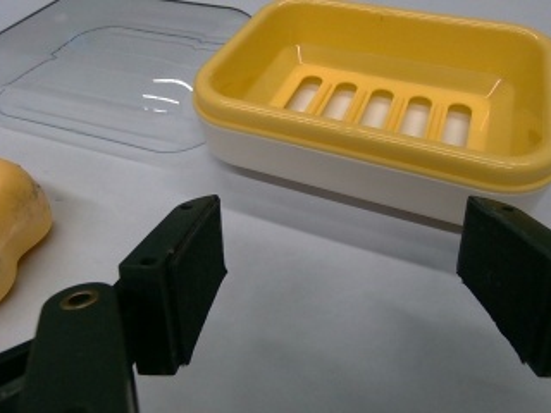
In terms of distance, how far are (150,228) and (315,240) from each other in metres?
0.063

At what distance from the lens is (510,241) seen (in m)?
0.073

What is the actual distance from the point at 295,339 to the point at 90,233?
0.290ft

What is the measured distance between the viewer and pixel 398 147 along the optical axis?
0.363 feet

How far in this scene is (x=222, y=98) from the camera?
131 mm

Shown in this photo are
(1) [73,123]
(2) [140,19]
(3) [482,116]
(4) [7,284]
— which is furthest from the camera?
(2) [140,19]

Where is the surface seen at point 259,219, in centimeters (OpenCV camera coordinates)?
(-0.6, 0.5, 14.3)

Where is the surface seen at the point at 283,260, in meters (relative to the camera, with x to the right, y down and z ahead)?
(0.003, 0.019, 0.131)

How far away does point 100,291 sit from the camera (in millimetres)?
68

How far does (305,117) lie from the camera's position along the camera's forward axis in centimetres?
12.1

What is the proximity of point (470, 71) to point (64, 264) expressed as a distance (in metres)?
0.183

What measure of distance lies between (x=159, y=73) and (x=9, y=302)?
136 mm

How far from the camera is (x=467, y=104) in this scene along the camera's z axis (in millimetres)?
159

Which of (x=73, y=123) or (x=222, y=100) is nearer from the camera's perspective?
(x=222, y=100)

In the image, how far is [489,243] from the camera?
8.0 centimetres

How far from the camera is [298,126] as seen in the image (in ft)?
0.397

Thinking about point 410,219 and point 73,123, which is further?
point 73,123
